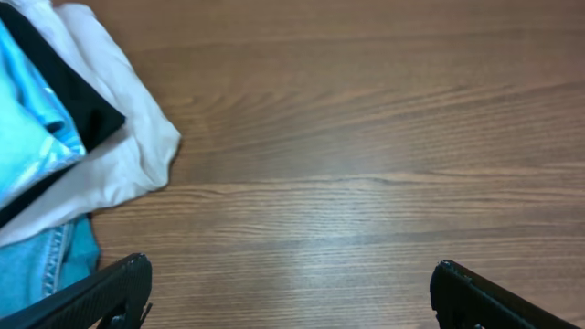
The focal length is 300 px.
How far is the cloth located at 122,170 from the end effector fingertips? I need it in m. That's about 0.294 metres.
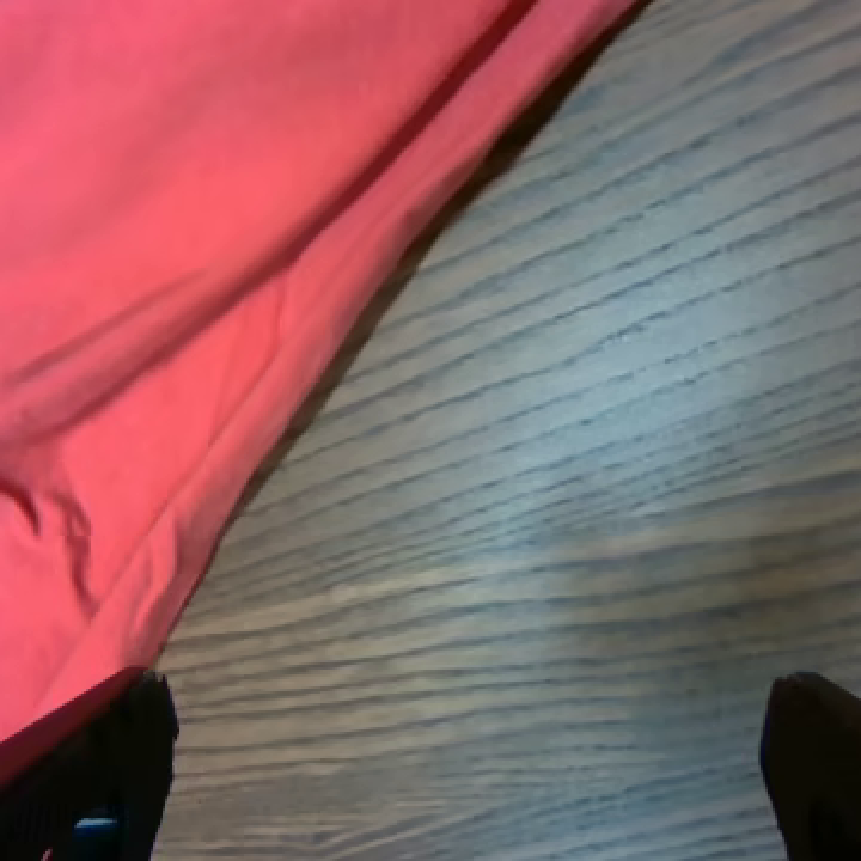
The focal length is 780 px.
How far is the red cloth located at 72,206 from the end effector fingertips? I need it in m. That's about 0.239 metres.
